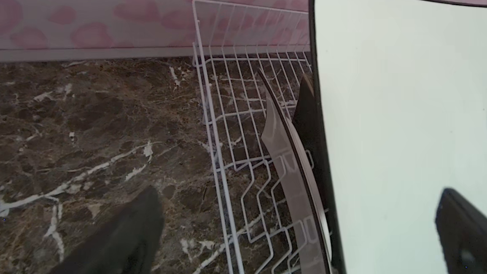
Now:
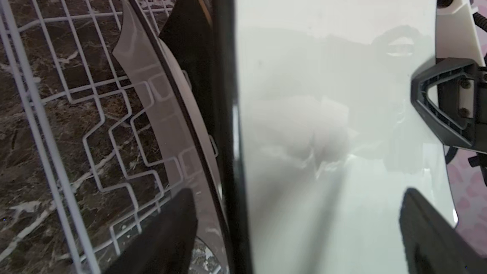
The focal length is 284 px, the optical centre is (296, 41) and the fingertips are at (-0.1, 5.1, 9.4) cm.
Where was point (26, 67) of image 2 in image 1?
[217, 145]
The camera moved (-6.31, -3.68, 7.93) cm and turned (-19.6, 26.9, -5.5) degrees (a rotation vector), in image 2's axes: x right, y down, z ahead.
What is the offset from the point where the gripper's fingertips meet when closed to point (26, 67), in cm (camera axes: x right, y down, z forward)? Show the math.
In image 1: (217, 145)
Lens distortion: small, but non-square pixels can throw off triangulation
Depth by eye ≈ 21.4 cm
Right of the camera ≈ -20.4 cm
Down from the camera ≈ 1.8 cm
From the fingertips = (right, down, depth) − fingertips = (-20.4, 1.8, 21.4) − (-0.1, 5.1, 9.4) = (-20.3, -3.3, 12.0) cm
Would closing now pinch that exact spot? no
